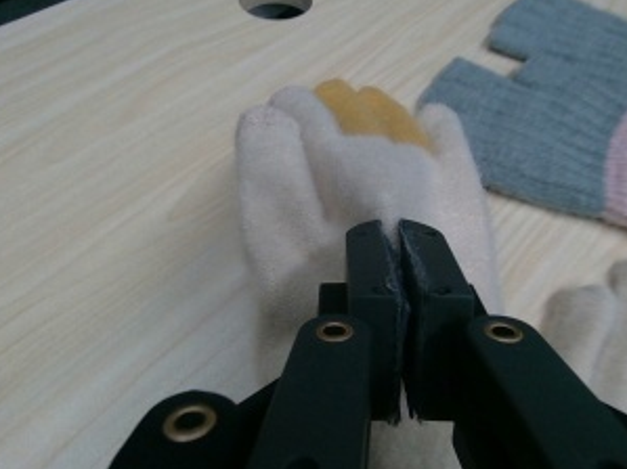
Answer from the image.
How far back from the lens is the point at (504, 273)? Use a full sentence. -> Looking through the camera, the point at (504, 273) is about 203 millimeters away.
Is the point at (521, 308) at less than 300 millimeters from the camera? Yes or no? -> Yes
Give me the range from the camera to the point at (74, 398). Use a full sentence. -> Measured from the camera, the point at (74, 398) is 173 millimeters away.
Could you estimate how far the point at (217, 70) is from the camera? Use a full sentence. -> The image puts the point at (217, 70) at a depth of 271 millimeters.
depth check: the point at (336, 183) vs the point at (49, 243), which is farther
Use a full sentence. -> In this photo, of the point at (336, 183) and the point at (49, 243), the more distant one is the point at (49, 243).
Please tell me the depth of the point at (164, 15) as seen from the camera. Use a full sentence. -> From the viewpoint of this photo, the point at (164, 15) is 297 millimeters away.
